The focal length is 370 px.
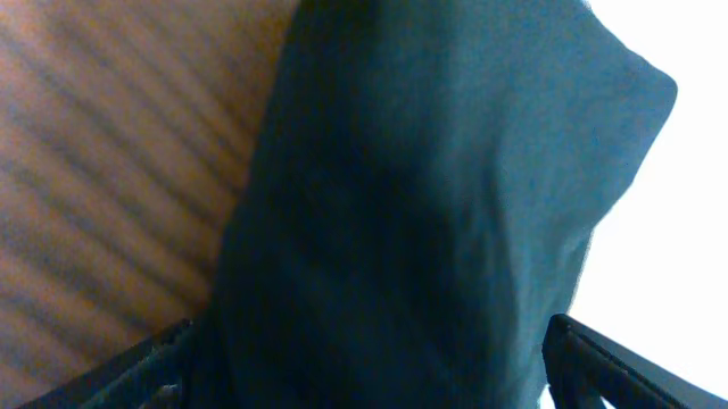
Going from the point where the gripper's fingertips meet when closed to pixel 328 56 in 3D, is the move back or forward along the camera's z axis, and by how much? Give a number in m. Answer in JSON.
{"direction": "forward", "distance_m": 0.021}

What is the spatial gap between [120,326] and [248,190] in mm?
46

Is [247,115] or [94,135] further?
[247,115]

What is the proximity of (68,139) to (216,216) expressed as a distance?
0.036 metres

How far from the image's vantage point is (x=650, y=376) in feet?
0.208

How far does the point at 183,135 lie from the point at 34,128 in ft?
0.094

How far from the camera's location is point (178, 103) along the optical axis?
3.66 inches

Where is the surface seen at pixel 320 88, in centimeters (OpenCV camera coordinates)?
(-1.4, -3.7, 11.6)

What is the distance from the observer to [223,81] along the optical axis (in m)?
0.100

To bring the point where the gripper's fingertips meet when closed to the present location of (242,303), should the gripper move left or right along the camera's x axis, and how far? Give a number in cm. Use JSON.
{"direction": "left", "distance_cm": 3.4}

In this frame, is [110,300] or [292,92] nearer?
[110,300]

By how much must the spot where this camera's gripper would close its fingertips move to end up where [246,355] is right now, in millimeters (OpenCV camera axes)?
(-34, 10, 11)

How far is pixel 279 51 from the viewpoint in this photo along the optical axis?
11.0 centimetres

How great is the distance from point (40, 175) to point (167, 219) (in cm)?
2.6

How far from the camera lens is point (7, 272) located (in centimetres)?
7.4

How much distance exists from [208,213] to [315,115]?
43mm

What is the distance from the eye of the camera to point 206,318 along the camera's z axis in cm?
10.0

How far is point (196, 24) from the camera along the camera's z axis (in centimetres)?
9.5

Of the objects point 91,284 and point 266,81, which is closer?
point 91,284

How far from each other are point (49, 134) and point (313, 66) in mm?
69

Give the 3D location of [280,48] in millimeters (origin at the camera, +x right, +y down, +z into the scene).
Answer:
(-26, -47, 110)

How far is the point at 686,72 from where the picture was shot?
0.899ft

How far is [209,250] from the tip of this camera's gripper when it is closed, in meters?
0.047

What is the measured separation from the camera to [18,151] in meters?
0.074

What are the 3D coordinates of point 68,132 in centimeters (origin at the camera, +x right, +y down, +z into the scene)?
(-6.4, -1.6, 7.9)
